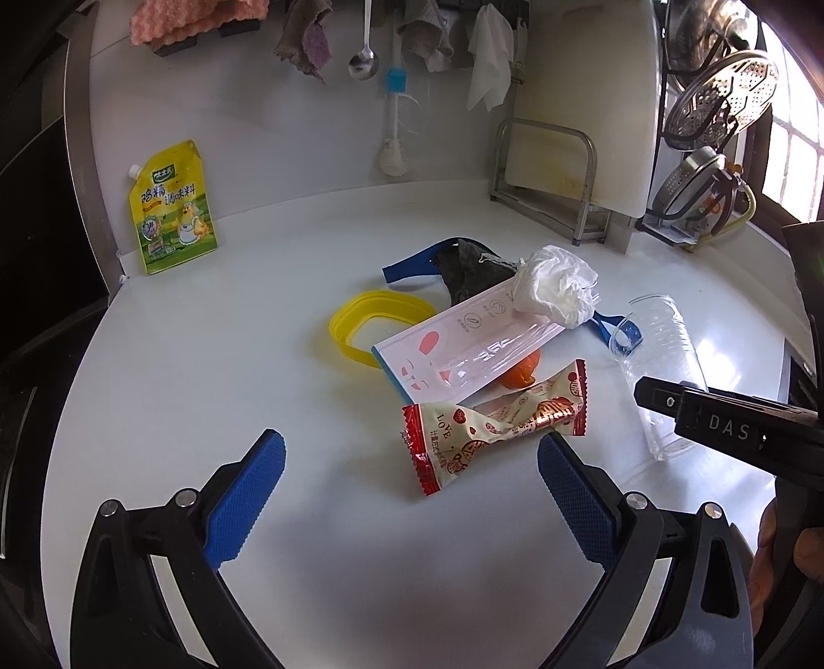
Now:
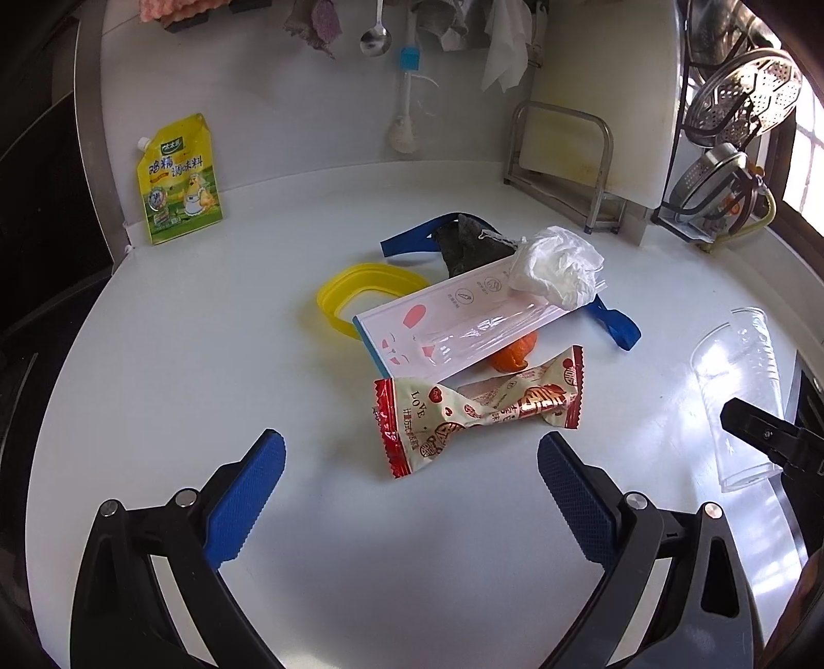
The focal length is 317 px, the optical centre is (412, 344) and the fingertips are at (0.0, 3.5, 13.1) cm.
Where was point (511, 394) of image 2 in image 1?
[524, 409]
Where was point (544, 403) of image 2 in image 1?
[555, 415]
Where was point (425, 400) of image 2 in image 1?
[450, 421]
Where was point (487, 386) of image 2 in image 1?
[500, 403]
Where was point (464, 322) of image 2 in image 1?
[475, 346]
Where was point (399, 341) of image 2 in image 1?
[417, 367]
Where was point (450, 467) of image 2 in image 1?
[474, 481]
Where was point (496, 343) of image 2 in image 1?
[506, 363]
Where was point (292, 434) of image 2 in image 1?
[313, 456]
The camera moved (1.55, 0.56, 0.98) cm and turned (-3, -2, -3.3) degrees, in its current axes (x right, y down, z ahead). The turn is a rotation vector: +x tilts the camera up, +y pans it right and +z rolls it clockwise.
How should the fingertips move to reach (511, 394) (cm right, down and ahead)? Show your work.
In image 1: (524, 409)
Lens distortion: too large to triangulate
Depth ≈ 15.0 cm
Right of the camera ≈ 4.9 cm
Down from the camera ≈ 2.5 cm
Offset = (right, down, depth) - fingertips = (4.9, 2.5, 15.0) - (0.0, 3.5, 13.1) = (4.9, -1.0, 1.9) cm
Between the fingers? no
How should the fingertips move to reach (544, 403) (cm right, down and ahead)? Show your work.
In image 1: (555, 415)
Lens distortion: too large to triangulate
Depth ≈ 14.0 cm
Right of the camera ≈ 6.3 cm
Down from the camera ≈ 2.8 cm
Offset = (right, down, depth) - fingertips = (6.3, 2.8, 14.0) - (0.0, 3.5, 13.1) = (6.3, -0.7, 0.9) cm
Between the fingers? no
